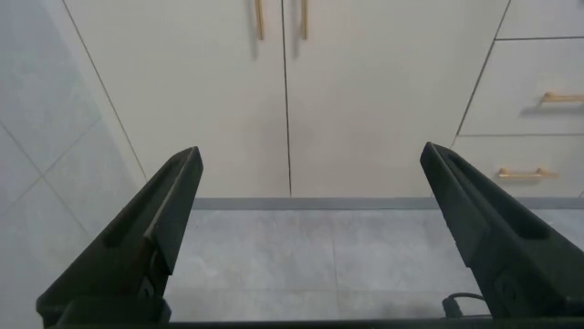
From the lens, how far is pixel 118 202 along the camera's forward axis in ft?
2.44

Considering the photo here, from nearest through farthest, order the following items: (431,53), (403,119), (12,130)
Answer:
1. (12,130)
2. (431,53)
3. (403,119)

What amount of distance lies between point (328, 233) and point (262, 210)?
223mm

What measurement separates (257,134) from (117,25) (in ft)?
1.16

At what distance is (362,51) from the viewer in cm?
57.2

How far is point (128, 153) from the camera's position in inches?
29.49

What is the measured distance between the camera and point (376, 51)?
0.57 metres

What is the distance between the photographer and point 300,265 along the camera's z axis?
31.61 inches

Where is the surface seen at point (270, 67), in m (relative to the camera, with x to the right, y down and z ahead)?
(-0.041, -0.212, 0.598)

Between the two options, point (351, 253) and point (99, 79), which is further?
point (351, 253)

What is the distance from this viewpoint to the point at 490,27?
0.54 metres

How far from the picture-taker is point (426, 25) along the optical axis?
53.6 centimetres

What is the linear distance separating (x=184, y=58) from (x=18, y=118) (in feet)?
0.99

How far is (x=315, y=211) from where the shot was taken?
3.070 feet

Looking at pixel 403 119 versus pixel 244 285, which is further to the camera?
pixel 244 285

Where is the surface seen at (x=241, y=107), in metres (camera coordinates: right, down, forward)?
(-0.110, -0.143, 0.659)

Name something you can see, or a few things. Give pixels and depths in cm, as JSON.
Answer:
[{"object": "double cabinet doors", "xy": [284, 91], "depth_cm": 63.3}]

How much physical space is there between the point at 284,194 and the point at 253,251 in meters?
0.19
